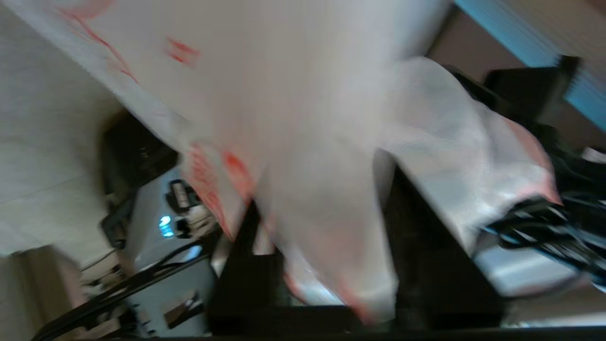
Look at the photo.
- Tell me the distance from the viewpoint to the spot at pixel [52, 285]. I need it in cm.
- It's about 83.8 centimetres away.
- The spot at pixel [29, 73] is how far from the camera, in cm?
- The spot at pixel [29, 73] sits about 51.3 centimetres away.
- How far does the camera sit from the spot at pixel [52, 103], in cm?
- Around 57.7 centimetres.
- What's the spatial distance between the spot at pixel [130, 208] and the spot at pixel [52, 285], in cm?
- About 49.3 centimetres.
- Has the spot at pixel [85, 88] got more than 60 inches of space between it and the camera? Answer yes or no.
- No
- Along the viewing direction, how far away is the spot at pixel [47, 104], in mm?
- Somewhere near 573 millimetres.
